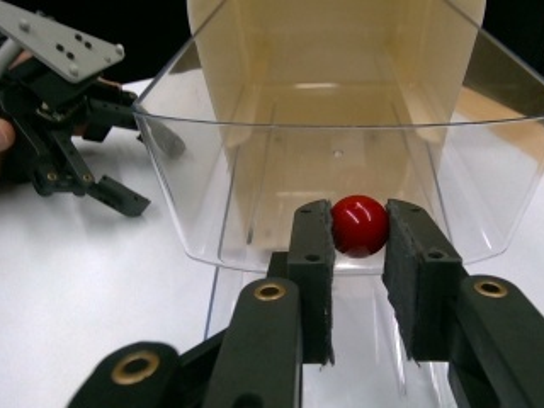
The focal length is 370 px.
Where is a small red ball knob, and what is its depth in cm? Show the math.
Location: (357, 226)
Endpoints: (359, 196), (359, 257)
Apparent size = 257 - 196 = 61 px
Real size ≈ 1.6 cm
Distance = focal length * real size / apparent size = 370 * 1.6 / 61 = 9.7 cm
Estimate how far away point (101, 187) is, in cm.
28.0
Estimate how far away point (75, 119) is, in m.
0.295
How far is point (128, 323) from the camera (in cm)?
23.8
